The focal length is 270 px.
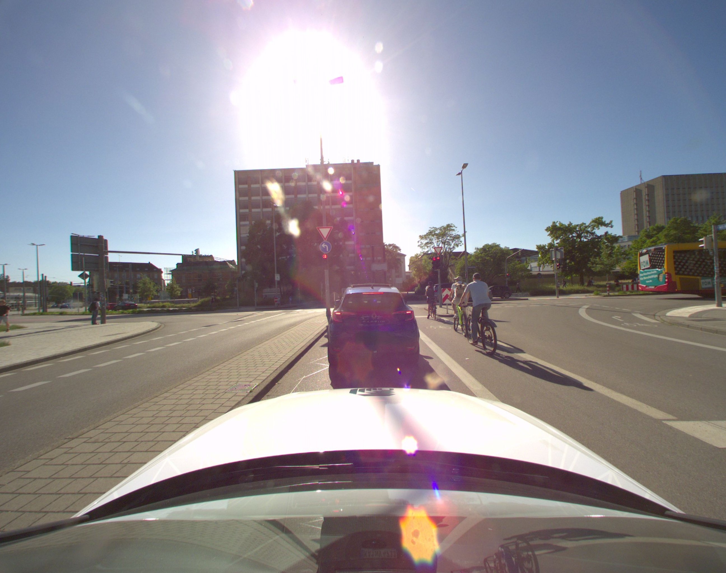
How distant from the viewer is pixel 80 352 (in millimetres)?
8265

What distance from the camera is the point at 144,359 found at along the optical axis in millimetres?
6613

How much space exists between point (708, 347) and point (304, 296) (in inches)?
2046

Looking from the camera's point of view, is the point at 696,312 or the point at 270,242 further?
the point at 270,242

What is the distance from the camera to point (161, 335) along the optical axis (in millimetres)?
11203

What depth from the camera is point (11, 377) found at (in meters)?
5.62

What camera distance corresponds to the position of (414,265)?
78764 millimetres

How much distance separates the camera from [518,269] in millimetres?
44120

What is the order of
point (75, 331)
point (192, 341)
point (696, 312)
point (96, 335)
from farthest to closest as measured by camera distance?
point (75, 331), point (96, 335), point (696, 312), point (192, 341)

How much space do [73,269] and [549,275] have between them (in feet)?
223

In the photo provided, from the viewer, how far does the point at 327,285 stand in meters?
52.9

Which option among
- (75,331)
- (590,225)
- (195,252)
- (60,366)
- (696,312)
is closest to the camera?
(60,366)

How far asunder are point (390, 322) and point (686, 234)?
68562mm

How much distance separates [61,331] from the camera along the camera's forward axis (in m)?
15.0

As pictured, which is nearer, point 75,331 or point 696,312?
point 696,312

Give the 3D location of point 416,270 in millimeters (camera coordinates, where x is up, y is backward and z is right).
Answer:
(4137, -77153, 13793)

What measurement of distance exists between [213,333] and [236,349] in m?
4.24

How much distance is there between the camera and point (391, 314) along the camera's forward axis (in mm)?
5008

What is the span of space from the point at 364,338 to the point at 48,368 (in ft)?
24.2

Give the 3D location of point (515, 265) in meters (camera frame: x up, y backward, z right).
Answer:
(3.16, -45.42, 24.70)

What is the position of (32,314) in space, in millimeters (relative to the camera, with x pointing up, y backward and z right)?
(-5189, -48137, -59469)

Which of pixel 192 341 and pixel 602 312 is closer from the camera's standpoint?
pixel 192 341

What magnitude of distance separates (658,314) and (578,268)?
3781 cm
